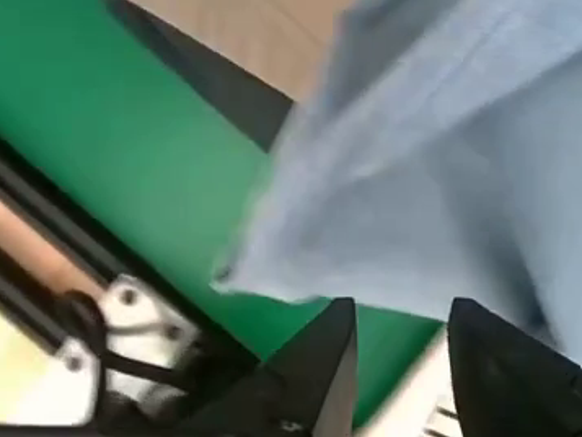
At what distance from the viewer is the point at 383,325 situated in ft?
0.984

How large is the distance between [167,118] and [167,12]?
90mm

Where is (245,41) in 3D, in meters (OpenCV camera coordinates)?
(-0.018, -0.070, 0.213)

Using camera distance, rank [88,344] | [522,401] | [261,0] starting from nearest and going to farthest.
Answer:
[522,401] → [261,0] → [88,344]

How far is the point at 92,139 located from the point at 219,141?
2.83 inches

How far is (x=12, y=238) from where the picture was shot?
31.5 cm

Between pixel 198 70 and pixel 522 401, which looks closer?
pixel 522 401

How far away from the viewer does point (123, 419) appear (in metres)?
0.218

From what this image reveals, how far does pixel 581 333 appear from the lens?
178 millimetres

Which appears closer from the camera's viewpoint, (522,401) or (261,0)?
(522,401)

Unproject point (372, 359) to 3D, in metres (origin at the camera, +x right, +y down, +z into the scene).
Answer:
(0.048, 0.083, 0.304)

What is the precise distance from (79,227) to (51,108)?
0.068 meters

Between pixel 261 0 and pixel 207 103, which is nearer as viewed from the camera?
pixel 261 0

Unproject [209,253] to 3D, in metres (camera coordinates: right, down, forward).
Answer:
(-0.046, 0.020, 0.306)

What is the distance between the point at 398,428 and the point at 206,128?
0.197m

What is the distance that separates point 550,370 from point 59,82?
0.974 ft

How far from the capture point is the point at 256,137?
0.267m

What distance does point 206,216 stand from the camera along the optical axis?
0.302 metres

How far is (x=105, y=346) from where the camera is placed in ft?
0.941

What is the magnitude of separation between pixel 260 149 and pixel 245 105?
0.043 metres

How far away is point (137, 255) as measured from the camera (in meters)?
0.313

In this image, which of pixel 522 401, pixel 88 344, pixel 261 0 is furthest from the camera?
pixel 88 344

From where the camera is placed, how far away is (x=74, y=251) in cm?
30.0
